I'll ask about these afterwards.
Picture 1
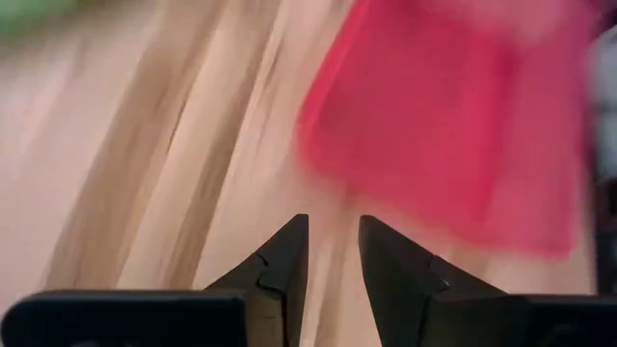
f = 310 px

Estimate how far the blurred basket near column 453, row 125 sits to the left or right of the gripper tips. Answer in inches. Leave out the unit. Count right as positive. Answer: 4.2
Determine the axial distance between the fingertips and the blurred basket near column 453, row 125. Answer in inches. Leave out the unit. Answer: 6.3
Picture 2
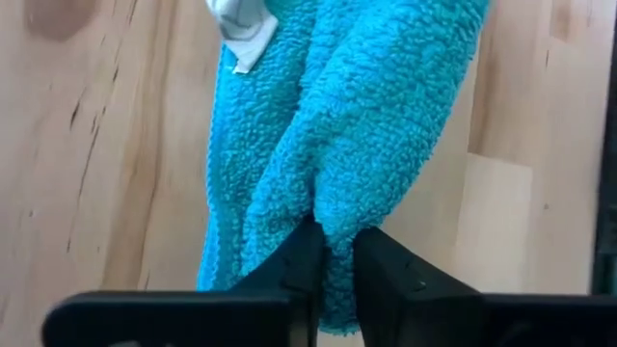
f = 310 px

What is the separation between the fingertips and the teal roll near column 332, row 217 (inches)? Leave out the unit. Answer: 0.8
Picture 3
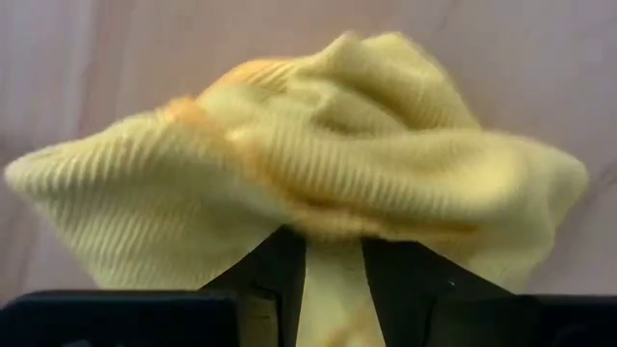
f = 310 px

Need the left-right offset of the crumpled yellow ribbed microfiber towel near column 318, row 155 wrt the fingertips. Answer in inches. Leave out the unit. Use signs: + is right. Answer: -0.3
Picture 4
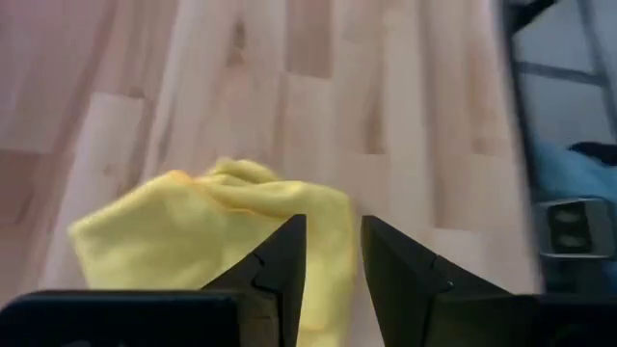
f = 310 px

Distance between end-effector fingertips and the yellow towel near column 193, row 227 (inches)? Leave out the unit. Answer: 4.5
